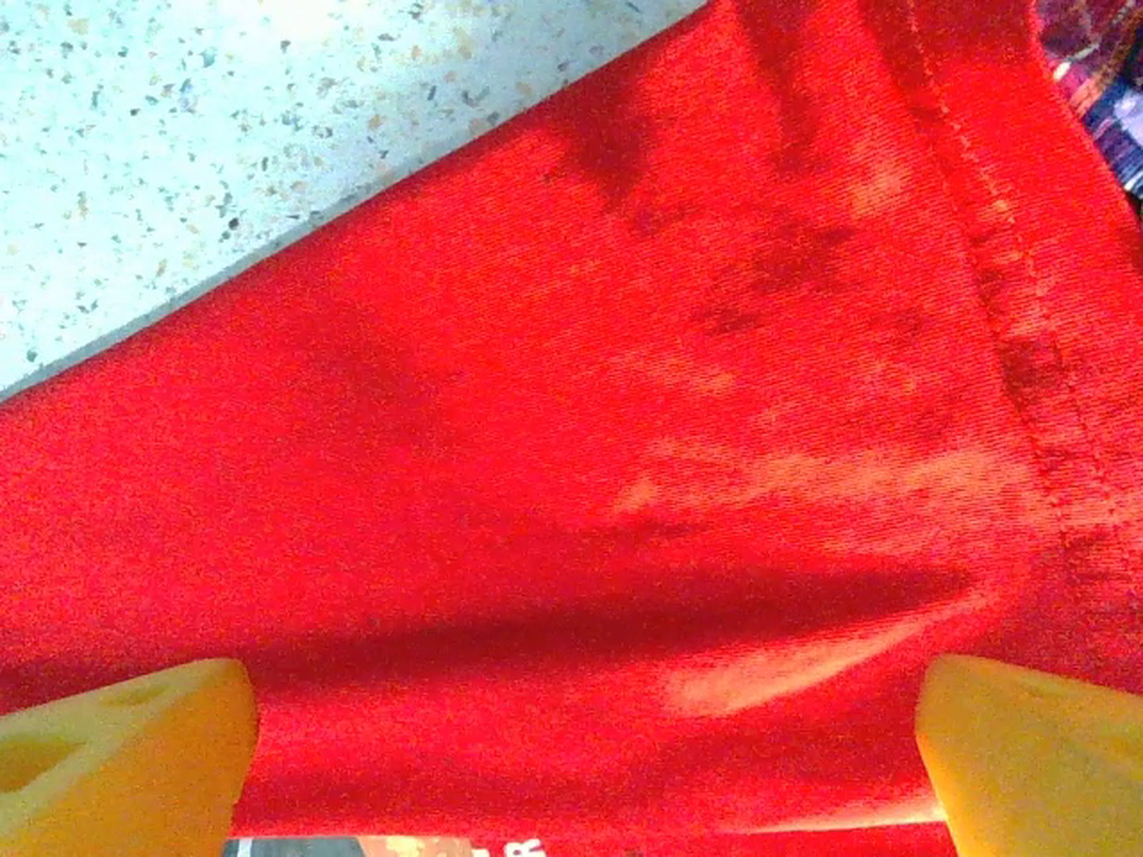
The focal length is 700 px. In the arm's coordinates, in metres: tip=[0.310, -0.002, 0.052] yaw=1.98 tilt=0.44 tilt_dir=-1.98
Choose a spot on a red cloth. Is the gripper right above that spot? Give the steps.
Red cloth: pixel (584, 486)
Spot straight below the gripper: (649, 589)
Offset right in the picture ≈ -0.013 m
Offset up in the picture ≈ 0.019 m
Picture right, in the arm's axes = (cos(yaw), sin(yaw)) = (cos(1.98), sin(1.98)) = (-0.398, 0.917)
Picture up, in the arm's axes = (-sin(yaw), cos(yaw)) = (-0.917, -0.398)
Move = offset right · picture right + offset up · picture up = -0.013 · (-0.398, 0.917) + 0.019 · (-0.917, -0.398) = (-0.012, -0.019) m
Goal = tip + move = (0.310, -0.002) + (-0.012, -0.019) = (0.298, -0.021) m
Distance to move = √((-0.012)² + (-0.019)²) = 0.022 m
Lined up (within 0.02 m)? 0.022 ≥ 0.02, so no
